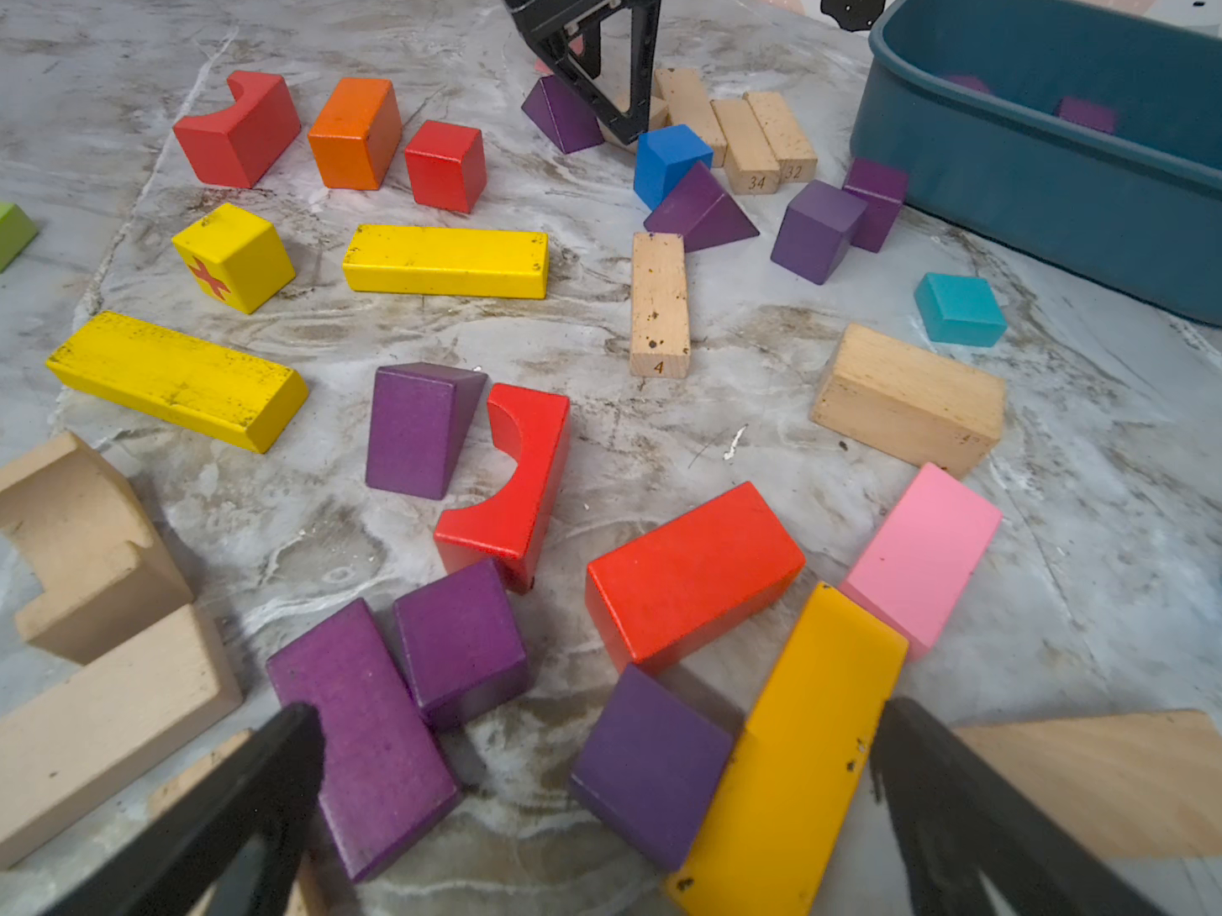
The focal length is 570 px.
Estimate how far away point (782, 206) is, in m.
0.319
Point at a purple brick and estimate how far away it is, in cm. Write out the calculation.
Position in the image: (655, 756)
Endpoints: (589, 736), (710, 800)
Apparent size = sqrt((710 - 589)^2 + (800 - 736)^2) = 137 px
Real size: about 3.0 cm
Depth = focal length * real size / apparent size = 570 * 3.0 / 137 = 12.5 cm
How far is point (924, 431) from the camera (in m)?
0.207
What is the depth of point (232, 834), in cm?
7.3
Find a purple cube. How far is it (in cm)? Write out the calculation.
Position in the image: (824, 217)
Endpoints: (785, 214), (847, 245)
Apparent size = sqrt((847 - 785)^2 + (245 - 214)^2) = 69 px
Real size: about 3.2 cm
Depth = focal length * real size / apparent size = 570 * 3.2 / 69 = 26.4 cm
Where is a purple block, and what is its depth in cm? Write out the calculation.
Position in the image: (392, 792)
Endpoints: (305, 633), (410, 846)
Apparent size = sqrt((410 - 305)^2 + (846 - 633)^2) = 237 px
Real size: about 5.9 cm
Depth = focal length * real size / apparent size = 570 * 5.9 / 237 = 14.2 cm
